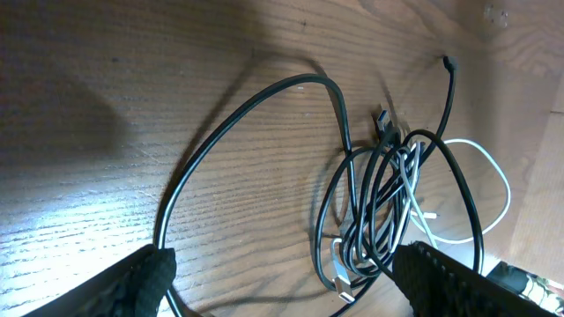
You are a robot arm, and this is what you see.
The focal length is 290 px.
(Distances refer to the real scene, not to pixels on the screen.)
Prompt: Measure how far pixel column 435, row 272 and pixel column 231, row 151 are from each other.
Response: 11 centimeters

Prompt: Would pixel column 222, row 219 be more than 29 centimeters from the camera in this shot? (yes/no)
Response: no

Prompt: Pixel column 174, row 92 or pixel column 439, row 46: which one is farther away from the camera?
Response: pixel column 439, row 46

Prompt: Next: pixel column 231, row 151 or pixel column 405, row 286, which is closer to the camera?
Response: pixel column 405, row 286

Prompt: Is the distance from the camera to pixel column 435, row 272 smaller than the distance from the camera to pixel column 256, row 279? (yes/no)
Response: yes

